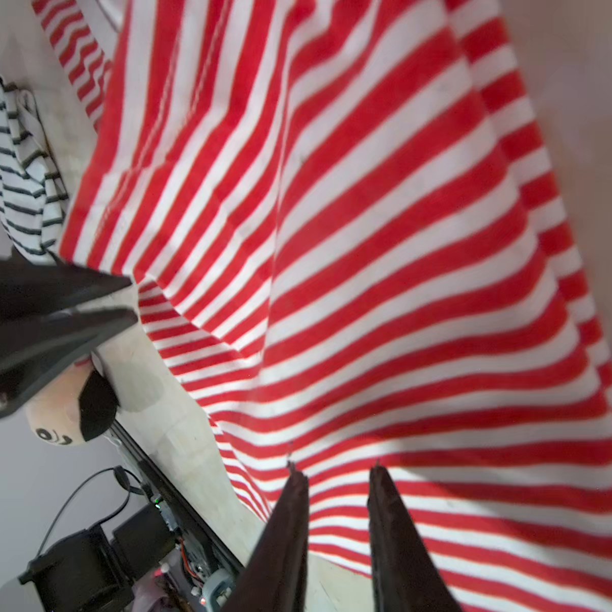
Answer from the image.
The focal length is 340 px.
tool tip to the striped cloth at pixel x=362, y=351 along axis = 0.02m
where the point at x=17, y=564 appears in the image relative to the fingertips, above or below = below
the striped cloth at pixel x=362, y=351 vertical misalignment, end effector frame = up by 0.03m
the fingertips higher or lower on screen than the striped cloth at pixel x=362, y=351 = lower
